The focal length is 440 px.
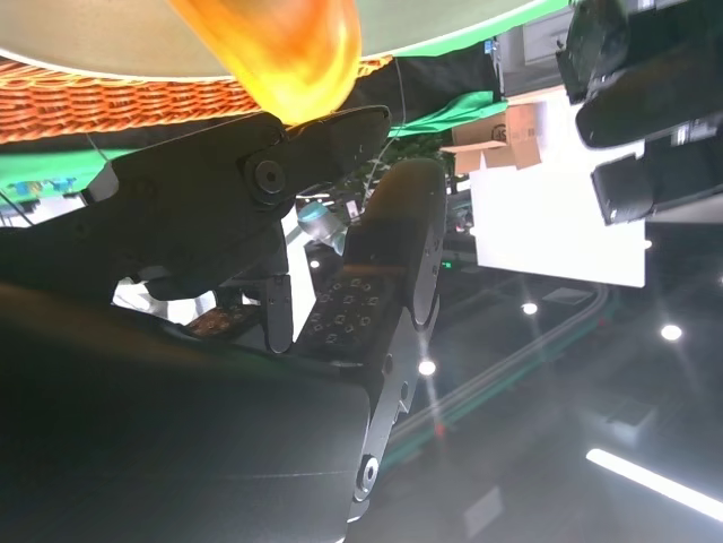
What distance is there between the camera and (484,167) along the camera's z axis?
2.448 meters

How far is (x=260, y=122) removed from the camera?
87 mm

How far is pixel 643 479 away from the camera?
8.770 feet

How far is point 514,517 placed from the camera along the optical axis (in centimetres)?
265.4

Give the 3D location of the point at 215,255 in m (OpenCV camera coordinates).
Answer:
(-0.028, -0.003, 0.081)

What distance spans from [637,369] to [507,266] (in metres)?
1.689

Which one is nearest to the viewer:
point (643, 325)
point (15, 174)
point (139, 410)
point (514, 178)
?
point (139, 410)

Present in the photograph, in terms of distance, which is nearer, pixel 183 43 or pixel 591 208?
pixel 183 43

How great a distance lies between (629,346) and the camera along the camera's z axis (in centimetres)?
375.3

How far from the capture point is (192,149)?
0.079 m

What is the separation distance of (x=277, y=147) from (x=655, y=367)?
13.767 ft

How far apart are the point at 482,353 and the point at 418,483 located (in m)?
1.540

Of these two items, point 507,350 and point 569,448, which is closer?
point 569,448

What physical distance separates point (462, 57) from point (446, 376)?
10.700ft

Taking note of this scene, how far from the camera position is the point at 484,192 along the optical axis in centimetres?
270.0

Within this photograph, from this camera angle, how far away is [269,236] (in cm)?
9.0

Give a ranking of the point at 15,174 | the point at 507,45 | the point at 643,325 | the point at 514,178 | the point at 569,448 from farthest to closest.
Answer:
1. the point at 643,325
2. the point at 569,448
3. the point at 514,178
4. the point at 507,45
5. the point at 15,174

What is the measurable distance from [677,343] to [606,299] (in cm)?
81.3

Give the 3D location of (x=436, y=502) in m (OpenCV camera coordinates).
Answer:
(0.451, 1.510, 2.837)

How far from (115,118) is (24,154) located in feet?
1.576

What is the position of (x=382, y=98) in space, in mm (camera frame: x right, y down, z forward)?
(35, -395, 1011)

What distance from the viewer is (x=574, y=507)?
2.644 metres

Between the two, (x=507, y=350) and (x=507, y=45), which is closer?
(x=507, y=45)
